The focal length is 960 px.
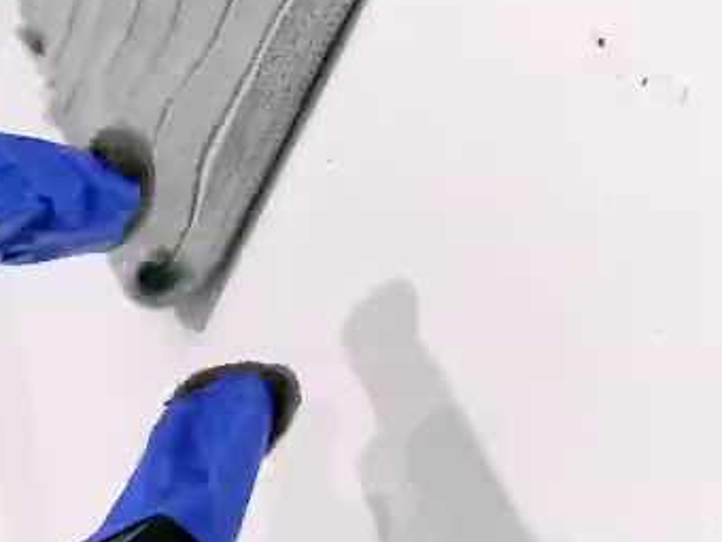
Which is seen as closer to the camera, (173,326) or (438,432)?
(438,432)

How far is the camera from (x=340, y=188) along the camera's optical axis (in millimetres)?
167

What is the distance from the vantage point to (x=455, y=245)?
0.467 feet

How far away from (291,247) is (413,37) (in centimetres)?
4.4

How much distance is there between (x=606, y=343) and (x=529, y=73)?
0.041m

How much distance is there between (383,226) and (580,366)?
0.047 meters

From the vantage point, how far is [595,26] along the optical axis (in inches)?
5.03

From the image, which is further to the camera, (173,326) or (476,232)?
(173,326)

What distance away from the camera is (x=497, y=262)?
135mm

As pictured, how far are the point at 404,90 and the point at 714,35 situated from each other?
2.20 inches

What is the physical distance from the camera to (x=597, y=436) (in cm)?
11.7

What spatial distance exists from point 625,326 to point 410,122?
0.054 m

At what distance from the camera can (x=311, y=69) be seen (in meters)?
0.177

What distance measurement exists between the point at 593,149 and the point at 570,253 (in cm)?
1.4

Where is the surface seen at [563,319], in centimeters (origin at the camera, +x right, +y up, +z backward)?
(2.6, -0.6, -12.4)

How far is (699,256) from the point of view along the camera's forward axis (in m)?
0.110

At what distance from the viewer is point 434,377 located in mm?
141

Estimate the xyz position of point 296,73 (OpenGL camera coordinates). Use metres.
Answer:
(-0.012, 0.037, -0.180)

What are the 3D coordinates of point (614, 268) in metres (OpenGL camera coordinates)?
(0.031, 0.000, -0.119)

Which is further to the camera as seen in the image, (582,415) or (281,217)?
(281,217)

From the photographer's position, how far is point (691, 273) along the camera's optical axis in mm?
111
